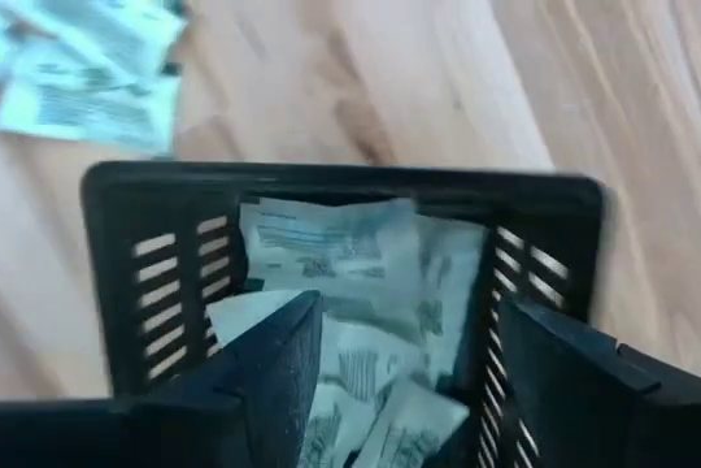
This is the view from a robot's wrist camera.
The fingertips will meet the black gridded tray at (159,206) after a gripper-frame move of 6.4 cm left, 2.6 cm up and 0.4 cm forward.
